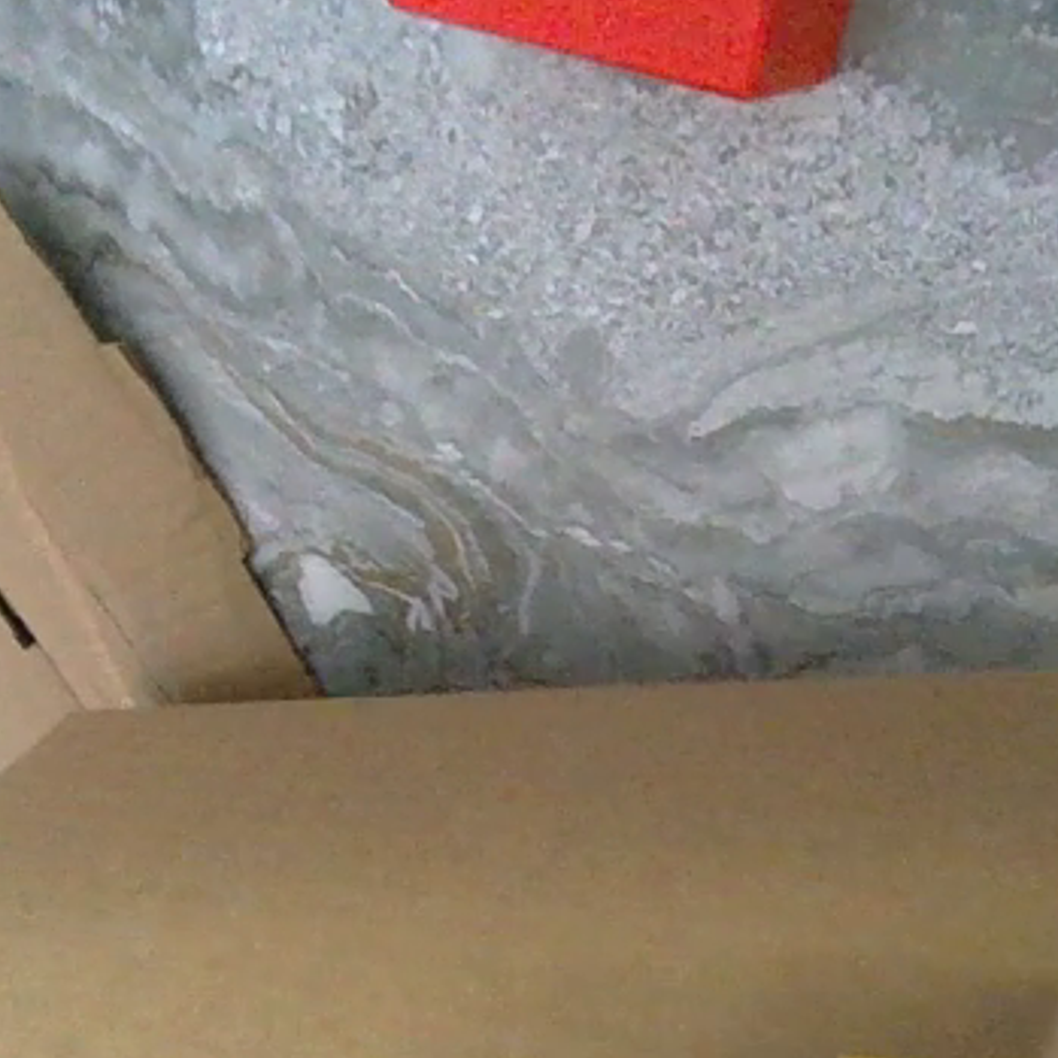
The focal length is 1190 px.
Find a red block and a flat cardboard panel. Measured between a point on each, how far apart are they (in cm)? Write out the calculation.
Red block: at (622, 1), depth ≈ 15.2 cm
Flat cardboard panel: at (595, 886), depth ≈ 16.0 cm
Gap across the image ≈ 11.6 cm
Depth gap = 16.0 − 15.2 = 0.8 cm
Straight-line distance = √(gap across the image² + depth gap²) = √(11.6² + 0.8²) = 11.6 cm
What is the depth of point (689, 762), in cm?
17.9
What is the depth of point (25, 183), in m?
0.269
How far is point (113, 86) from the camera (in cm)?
24.2
